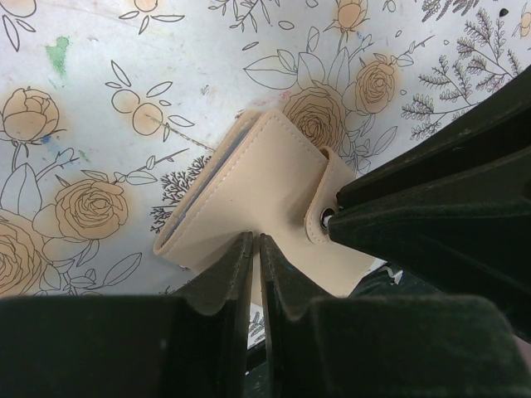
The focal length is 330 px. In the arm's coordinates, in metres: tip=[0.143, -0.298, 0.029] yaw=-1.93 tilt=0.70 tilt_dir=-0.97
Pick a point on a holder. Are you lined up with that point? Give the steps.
Holder: pixel (265, 191)
Where the gripper would land if lowered vertically: (242, 229)
Offset right in the picture ≈ 0.005 m
Offset up in the picture ≈ 0.023 m
Picture right, in the arm's axes = (cos(yaw), sin(yaw)) = (cos(-1.93), sin(-1.93)) = (-0.352, -0.936)
Picture up, in the arm's axes = (-sin(yaw), cos(yaw)) = (0.936, -0.352)
Move = offset right × picture right + offset up × picture up = 0.005 × (-0.352, -0.936) + 0.023 × (0.936, -0.352) = (0.020, -0.013) m
Target = tip + move = (0.143, -0.298) + (0.020, -0.013) = (0.163, -0.311) m
Distance to move = √(0.020² + (-0.013)²) = 0.024 m
Lined up (within 0.02 m)? 0.024 ≥ 0.02, so no
